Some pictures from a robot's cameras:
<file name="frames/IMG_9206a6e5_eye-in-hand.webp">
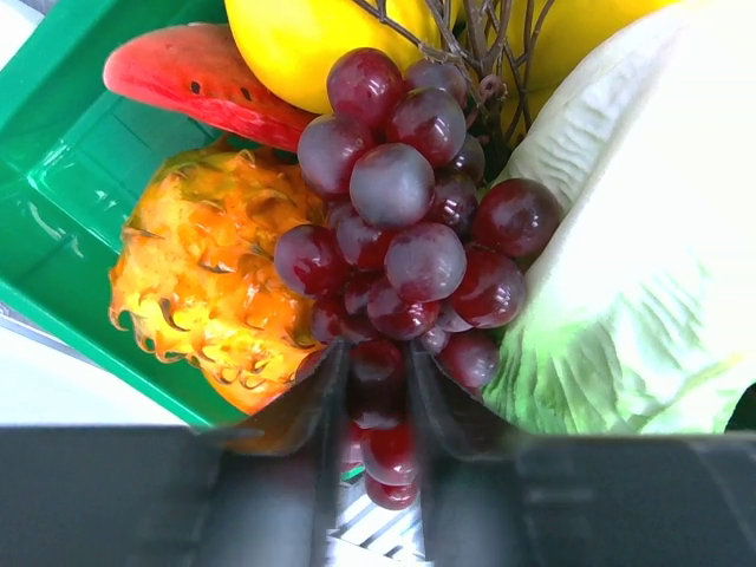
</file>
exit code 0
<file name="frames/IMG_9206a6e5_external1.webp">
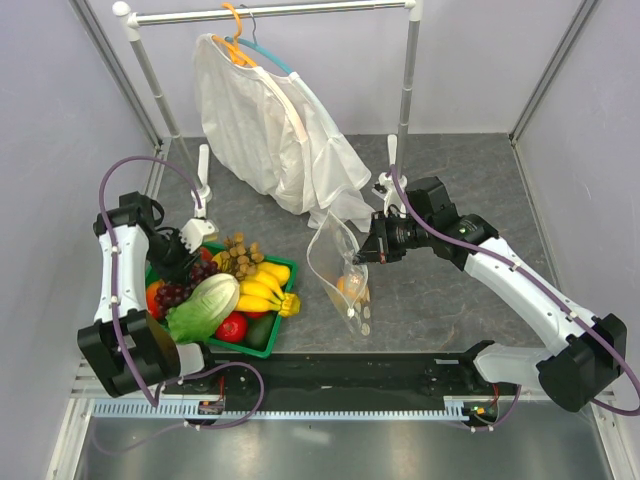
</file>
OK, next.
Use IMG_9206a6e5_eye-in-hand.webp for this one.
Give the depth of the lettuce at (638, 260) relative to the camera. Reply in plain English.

Depth: 10.2cm.

